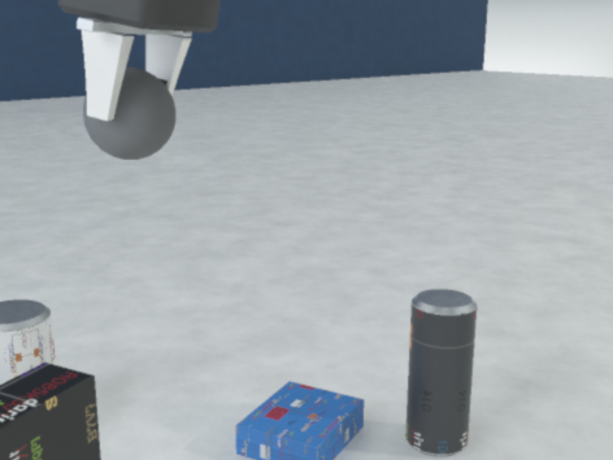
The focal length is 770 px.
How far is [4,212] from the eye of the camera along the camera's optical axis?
1.480 meters

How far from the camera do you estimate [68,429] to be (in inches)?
15.67

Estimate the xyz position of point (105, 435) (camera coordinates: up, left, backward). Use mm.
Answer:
(-183, 178, -678)

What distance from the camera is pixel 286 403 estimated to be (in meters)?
0.682

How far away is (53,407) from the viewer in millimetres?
386

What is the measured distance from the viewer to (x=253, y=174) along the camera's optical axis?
6.087 feet

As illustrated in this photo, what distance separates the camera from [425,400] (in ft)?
2.102

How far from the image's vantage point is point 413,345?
0.641 metres

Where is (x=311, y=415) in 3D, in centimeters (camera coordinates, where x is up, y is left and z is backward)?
(-15.9, -0.4, -66.2)

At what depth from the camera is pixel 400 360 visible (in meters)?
0.839

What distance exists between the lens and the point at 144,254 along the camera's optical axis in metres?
1.217
